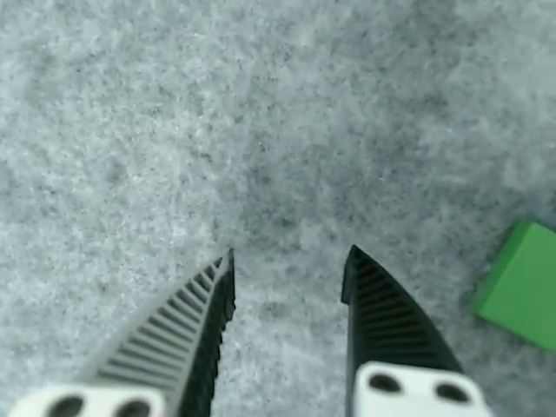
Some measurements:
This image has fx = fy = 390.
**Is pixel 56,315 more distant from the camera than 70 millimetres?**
yes

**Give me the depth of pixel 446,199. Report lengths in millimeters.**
129 millimetres

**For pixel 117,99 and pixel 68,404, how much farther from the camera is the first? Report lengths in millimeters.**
59 millimetres

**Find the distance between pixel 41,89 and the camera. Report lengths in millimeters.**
128 millimetres

